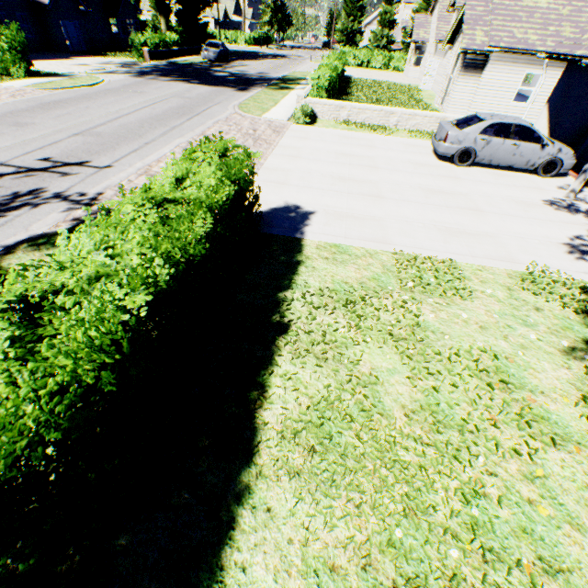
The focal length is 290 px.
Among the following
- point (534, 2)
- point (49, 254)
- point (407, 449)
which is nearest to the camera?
point (49, 254)

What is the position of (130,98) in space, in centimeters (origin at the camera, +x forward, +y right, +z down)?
(1547, -863, -1027)

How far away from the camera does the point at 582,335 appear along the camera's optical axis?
195 inches

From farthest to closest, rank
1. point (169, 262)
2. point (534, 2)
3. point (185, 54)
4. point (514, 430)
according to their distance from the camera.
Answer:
point (185, 54) → point (534, 2) → point (514, 430) → point (169, 262)

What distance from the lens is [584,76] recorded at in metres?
11.3

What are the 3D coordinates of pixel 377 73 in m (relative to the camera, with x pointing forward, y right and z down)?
(35.50, 10.04, -26.68)

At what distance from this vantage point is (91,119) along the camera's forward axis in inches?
478

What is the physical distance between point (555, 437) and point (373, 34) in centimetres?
6458

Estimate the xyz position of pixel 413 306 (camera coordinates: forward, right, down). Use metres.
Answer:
(5.20, 2.12, 0.22)

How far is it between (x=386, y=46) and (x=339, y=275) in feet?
208

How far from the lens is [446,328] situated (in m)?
4.86

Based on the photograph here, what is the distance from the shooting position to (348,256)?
619 cm

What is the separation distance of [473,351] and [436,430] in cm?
165

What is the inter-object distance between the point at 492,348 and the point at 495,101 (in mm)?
20195

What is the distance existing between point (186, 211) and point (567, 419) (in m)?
5.54

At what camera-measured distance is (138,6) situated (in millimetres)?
35500

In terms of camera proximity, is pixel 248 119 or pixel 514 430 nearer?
pixel 514 430

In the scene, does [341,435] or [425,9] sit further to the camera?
[425,9]

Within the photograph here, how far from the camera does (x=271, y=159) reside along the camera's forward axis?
10.2 meters

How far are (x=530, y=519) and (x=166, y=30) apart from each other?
144ft

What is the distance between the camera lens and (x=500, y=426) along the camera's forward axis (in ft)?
12.0

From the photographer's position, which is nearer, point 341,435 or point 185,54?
point 341,435

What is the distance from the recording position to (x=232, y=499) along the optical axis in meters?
2.91
